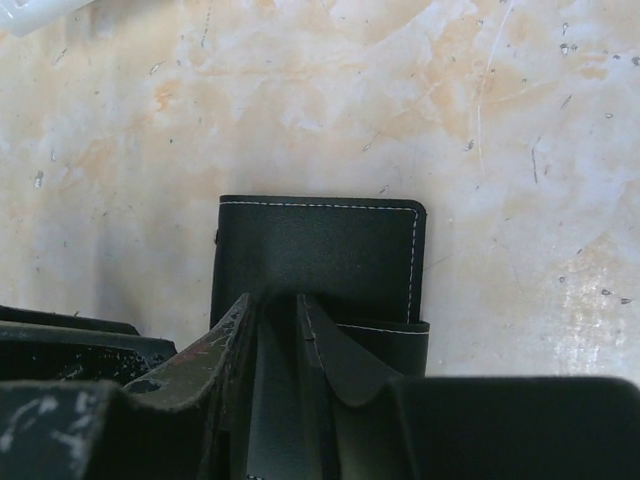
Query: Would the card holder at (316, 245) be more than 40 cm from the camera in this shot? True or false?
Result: False.
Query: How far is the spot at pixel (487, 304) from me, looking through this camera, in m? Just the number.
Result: 0.152
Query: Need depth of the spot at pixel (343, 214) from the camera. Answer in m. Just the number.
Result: 0.158
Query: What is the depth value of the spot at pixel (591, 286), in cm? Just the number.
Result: 14.4
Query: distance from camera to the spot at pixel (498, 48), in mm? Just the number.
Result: 156
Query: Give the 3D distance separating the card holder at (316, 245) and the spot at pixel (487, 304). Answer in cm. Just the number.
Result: 6.2
